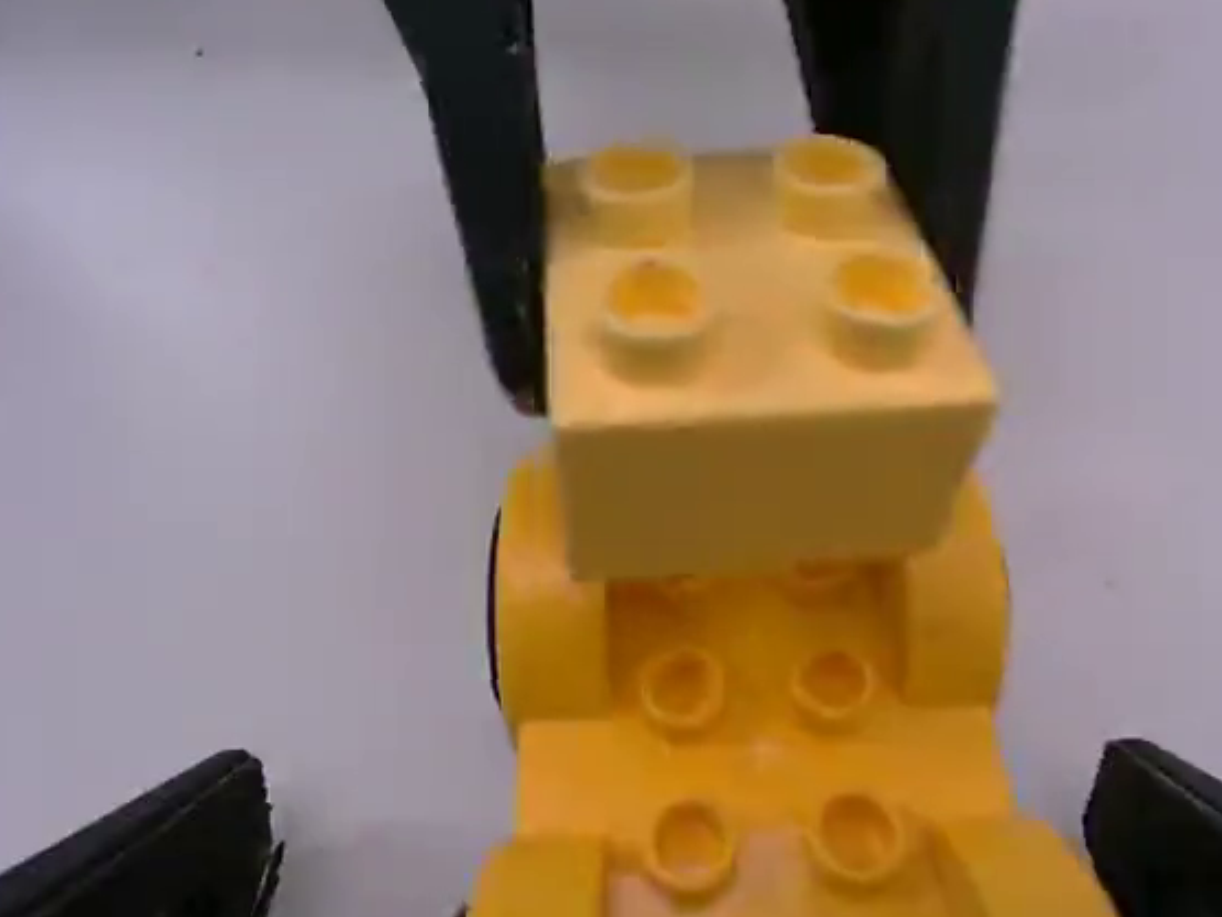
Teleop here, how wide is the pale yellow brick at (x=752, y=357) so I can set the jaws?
Something like 3.2 cm.
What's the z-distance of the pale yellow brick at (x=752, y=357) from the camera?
Roughly 6.4 cm.
